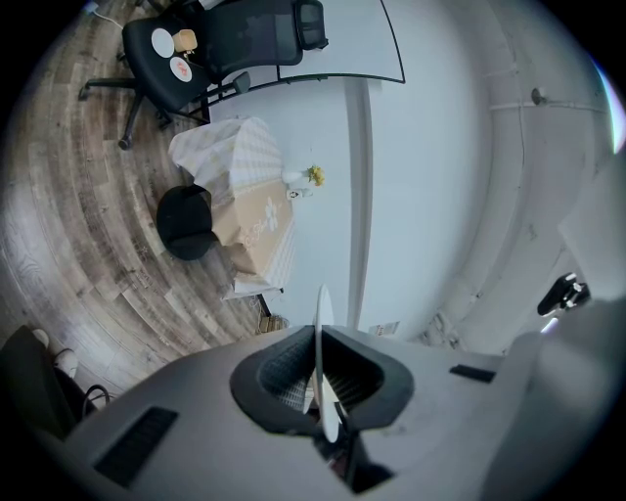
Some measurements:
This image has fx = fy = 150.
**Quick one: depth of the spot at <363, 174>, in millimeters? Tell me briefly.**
1109 mm or so.

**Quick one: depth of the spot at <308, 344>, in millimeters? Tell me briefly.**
90 mm or so.

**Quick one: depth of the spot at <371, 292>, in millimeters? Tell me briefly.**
1553 mm or so.

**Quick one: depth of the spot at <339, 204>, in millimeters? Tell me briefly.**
1234 mm or so.

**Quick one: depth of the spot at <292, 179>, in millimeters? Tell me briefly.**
949 mm or so.

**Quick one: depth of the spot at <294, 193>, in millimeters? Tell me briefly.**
1037 mm or so.

